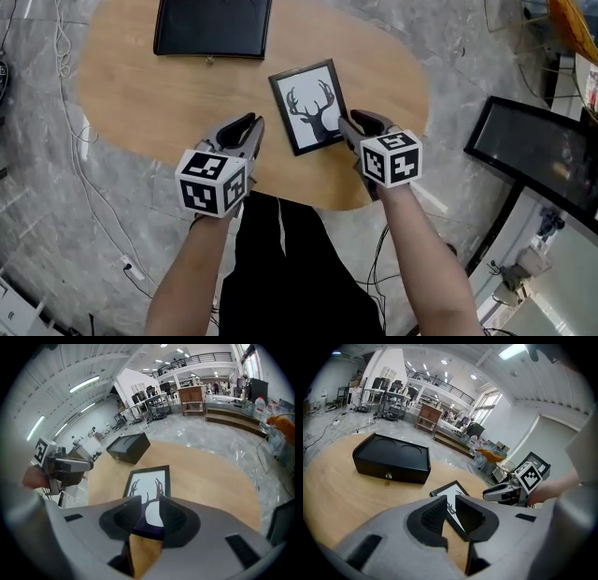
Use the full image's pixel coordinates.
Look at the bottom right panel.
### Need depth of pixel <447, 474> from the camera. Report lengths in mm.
About 351 mm from the camera.

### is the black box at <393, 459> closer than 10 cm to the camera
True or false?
false

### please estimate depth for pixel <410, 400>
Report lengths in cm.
It's 199.0 cm away.

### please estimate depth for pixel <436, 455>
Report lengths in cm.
It's 132.0 cm away.

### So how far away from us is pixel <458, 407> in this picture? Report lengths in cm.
It's roughly 526.5 cm from the lens.

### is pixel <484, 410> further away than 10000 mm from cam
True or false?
false

